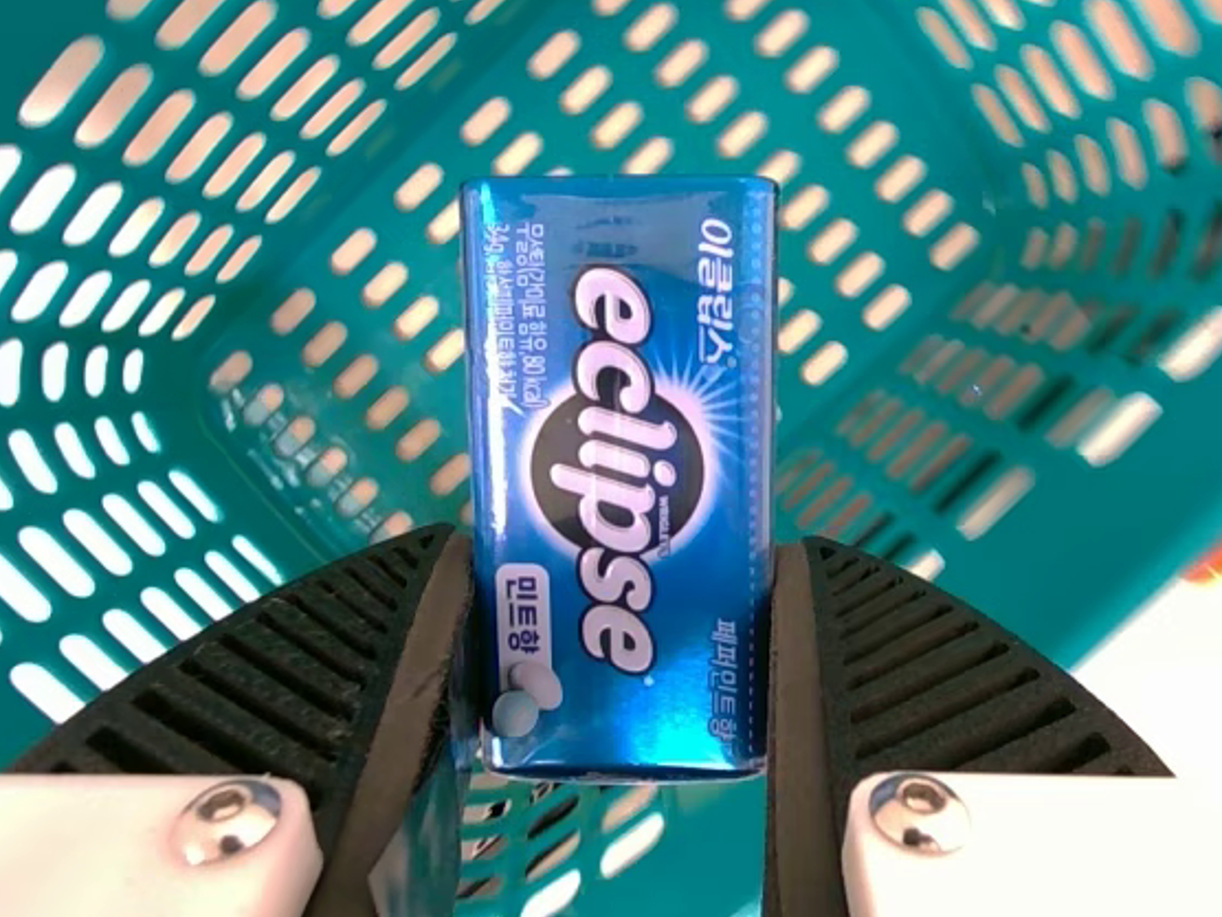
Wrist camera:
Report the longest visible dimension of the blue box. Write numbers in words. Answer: three inches
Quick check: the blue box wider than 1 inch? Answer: yes
